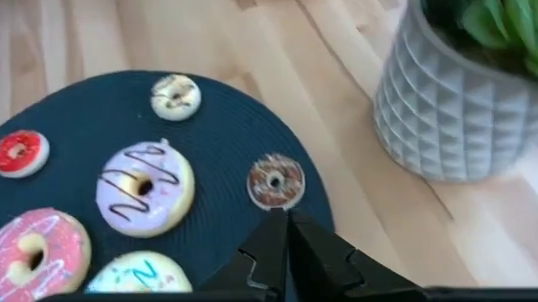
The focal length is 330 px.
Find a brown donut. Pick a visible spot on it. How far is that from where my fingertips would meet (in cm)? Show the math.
Where the fingertips would meet: at (291, 225), depth: about 10.9 cm
Brown donut: at (277, 176), depth: about 27.6 cm
Ahead = object depth - fingertip depth = 27.6 - 10.9 = 16.7 cm
Right of the fingertips: about 0.4 cm
Down from the fingertips: about -1.3 cm
Distance = sqrt(ahead^2 + right^2 + down^2) = sqrt(16.7^2 + 0.4^2 + (-1.3)^2) = 16.8 cm
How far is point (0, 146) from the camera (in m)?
0.312
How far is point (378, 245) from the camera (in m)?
0.262
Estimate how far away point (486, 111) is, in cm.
19.1
